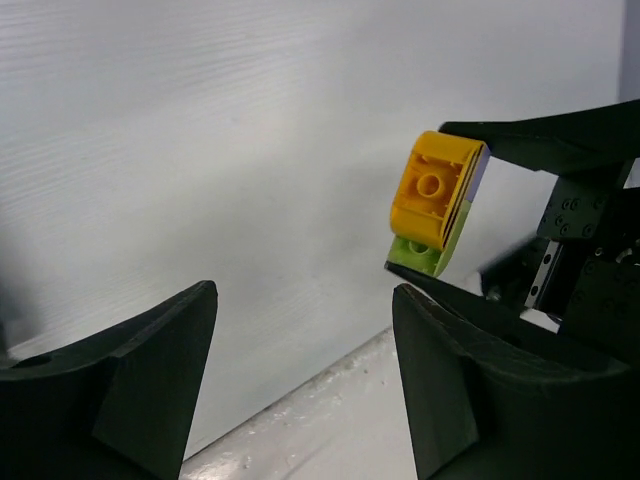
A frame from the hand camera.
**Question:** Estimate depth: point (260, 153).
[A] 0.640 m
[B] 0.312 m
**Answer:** B

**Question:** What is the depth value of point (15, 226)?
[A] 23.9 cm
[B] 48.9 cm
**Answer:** A

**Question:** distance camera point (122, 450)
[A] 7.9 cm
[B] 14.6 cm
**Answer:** A

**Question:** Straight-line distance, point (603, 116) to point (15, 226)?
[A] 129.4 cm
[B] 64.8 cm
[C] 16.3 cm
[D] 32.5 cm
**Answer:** D

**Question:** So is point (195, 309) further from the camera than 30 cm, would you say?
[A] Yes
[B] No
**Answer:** B

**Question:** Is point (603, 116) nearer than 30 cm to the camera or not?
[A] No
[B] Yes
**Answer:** B

